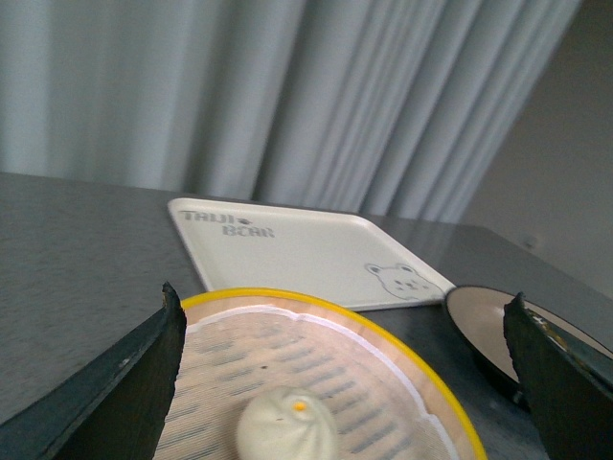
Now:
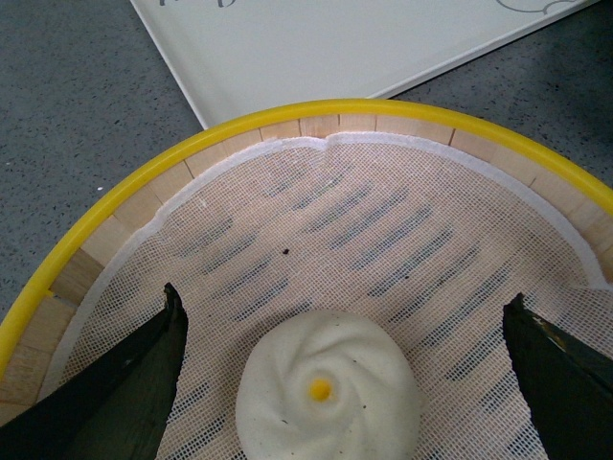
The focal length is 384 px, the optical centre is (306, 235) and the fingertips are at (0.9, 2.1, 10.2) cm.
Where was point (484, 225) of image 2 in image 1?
[372, 382]
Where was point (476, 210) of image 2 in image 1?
[368, 374]
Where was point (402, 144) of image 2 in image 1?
[336, 329]
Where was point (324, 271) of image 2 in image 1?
[285, 382]
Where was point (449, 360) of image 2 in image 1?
[351, 442]
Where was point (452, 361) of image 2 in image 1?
[353, 443]
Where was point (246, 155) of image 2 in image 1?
[254, 309]
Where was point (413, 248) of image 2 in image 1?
[335, 384]
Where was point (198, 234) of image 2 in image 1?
[213, 343]
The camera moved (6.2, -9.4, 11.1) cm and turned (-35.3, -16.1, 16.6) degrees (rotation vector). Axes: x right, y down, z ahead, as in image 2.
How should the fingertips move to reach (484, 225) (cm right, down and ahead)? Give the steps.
Match in image 1: (372, 382)
Lens distortion: small
Without the rotation = (372, 382) rotated by (35.3, 16.1, -16.6) degrees = (498, 96)
Shift in y = 96 - 225 = -129 px
Pixels from centre = 96 - 235 = -139 px
Depth = (focal length * move down - pixels from centre * move ahead) / shift = (384 * (-9.4) - (-139) * 11.1) / (-129) = (-3609.6 - (-1542.9)) / (-129) = -2066.7 / (-129) = 16.0 cm
Right of the camera = (x - centre x) * depth / focal length = (484 - 306) * 16.0 / 384 = 7.4 cm
Down from the camera = (y - centre y) * depth / focal length = (225 - 235) * 16.0 / 384 = -0.4 cm
Offset = (right, down, depth) - fingertips = (7.4, -0.4, 16.0) - (0.9, 2.1, 10.2) = (6.5, -2.5, 5.8) cm
If I closed now, would that point be between the fingertips? no
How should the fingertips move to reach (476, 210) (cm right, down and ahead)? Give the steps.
Match in image 1: (368, 374)
Lens distortion: small
Without the rotation = (368, 374) rotated by (35.3, 16.1, -16.6) degrees = (493, 89)
Shift in y = 89 - 210 = -121 px
Pixels from centre = 89 - 235 = -146 px
Depth = (focal length * move down - pixels from centre * move ahead) / shift = (384 * (-9.4) - (-146) * 11.1) / (-121) = (-3609.6 - (-1620.6)) / (-121) = -1989 / (-121) = 16.4 cm
Right of the camera = (x - centre x) * depth / focal length = (476 - 306) * 16.4 / 384 = 7.3 cm
Down from the camera = (y - centre y) * depth / focal length = (210 - 235) * 16.4 / 384 = -1.1 cm
Offset = (right, down, depth) - fingertips = (7.3, -1.1, 16.4) - (0.9, 2.1, 10.2) = (6.4, -3.2, 6.2) cm
If I closed now, would that point be between the fingertips? no
